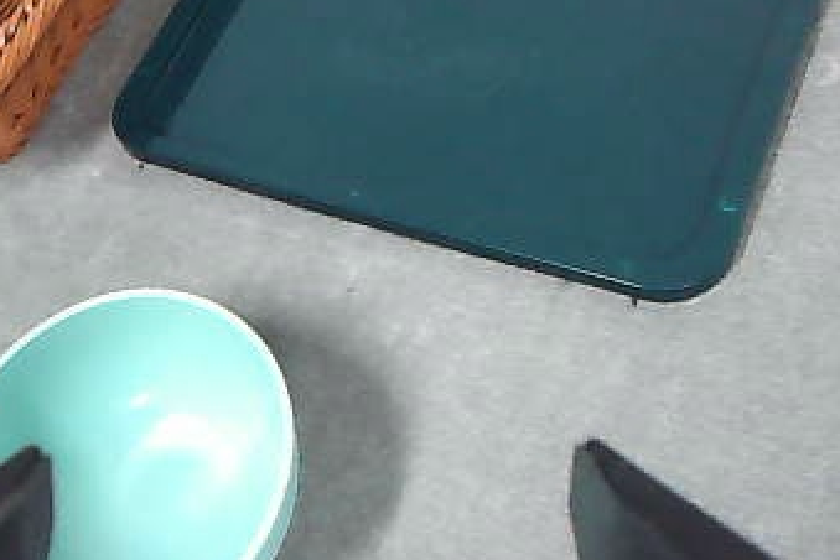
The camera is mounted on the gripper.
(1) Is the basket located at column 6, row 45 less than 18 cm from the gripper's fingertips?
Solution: No.
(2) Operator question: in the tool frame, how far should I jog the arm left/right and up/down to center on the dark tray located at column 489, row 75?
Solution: 7.3 cm right, 4.0 cm down.
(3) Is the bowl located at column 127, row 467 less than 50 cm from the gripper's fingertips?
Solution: Yes.
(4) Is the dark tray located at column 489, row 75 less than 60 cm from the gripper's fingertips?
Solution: Yes.
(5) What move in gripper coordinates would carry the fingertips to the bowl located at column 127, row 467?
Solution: 6.6 cm left, 16.2 cm down, 24.3 cm forward.
